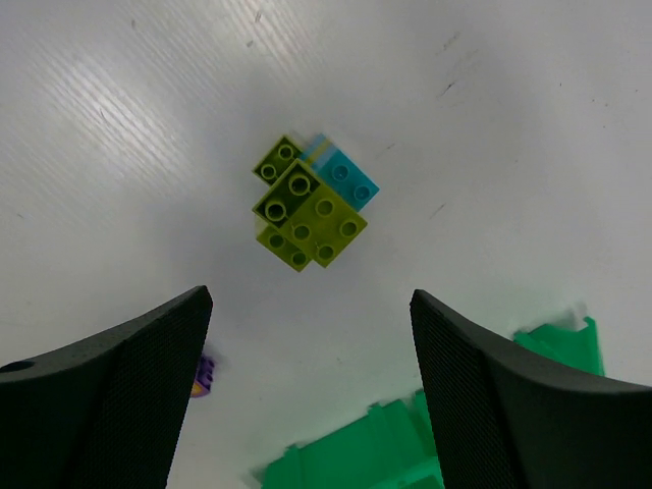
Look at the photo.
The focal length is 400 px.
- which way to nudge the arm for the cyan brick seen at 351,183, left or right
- Right
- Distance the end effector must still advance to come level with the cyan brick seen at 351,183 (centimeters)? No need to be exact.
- Roughly 8 cm
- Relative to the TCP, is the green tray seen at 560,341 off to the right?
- Yes
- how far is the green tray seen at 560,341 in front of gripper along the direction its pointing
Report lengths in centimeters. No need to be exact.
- Roughly 8 cm
